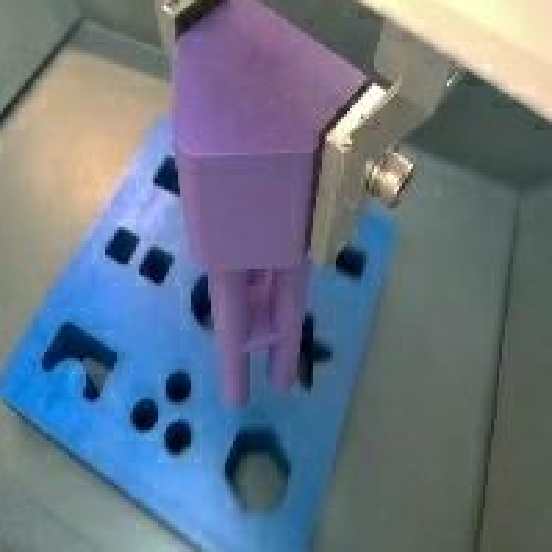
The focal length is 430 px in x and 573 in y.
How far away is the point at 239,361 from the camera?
0.196 metres

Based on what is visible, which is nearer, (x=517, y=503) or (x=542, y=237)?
(x=517, y=503)

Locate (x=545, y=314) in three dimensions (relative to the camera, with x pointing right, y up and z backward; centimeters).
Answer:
(20.2, -2.2, -34.4)

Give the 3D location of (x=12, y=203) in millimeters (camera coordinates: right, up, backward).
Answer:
(-266, 55, -412)

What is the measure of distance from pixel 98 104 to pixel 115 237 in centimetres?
19.1

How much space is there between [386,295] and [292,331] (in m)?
0.215

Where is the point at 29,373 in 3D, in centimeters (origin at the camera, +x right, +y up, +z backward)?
(-17.5, -5.2, -29.3)

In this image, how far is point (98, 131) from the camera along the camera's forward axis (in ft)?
1.497

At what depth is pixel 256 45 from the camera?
126 mm

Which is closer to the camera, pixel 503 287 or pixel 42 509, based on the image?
pixel 42 509

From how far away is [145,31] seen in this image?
51.0 centimetres

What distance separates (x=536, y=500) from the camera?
289 mm

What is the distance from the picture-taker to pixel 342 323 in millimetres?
323

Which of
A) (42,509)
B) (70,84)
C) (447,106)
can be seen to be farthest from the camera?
(70,84)

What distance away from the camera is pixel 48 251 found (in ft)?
1.289

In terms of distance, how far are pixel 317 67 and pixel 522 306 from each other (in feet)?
1.047

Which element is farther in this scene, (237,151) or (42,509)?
(42,509)

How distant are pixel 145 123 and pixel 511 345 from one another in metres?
0.386

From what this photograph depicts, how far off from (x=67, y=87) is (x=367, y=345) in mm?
398

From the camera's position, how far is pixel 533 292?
364mm

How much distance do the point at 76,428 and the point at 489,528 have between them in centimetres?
28.5

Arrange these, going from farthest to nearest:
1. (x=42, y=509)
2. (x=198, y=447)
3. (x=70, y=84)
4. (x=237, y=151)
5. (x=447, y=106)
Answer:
(x=70, y=84) > (x=447, y=106) > (x=42, y=509) > (x=198, y=447) > (x=237, y=151)

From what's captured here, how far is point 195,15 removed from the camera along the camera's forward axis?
0.130 meters
